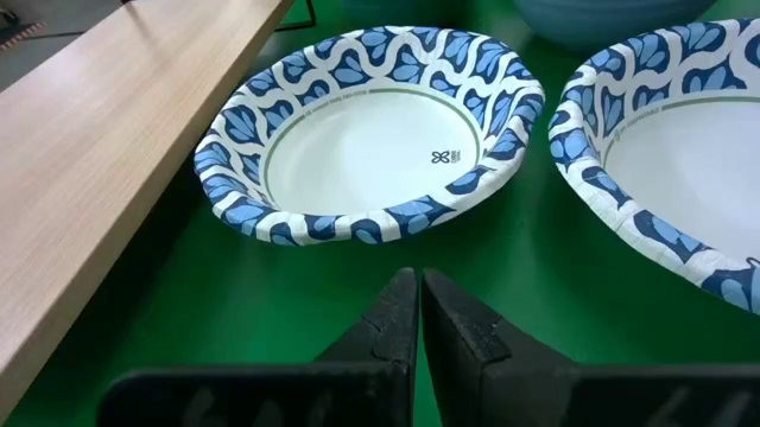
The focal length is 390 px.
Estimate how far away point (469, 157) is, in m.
0.218
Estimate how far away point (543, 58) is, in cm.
27.5
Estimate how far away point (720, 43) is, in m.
0.186
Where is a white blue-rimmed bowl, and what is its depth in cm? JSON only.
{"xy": [365, 140], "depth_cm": 24.2}
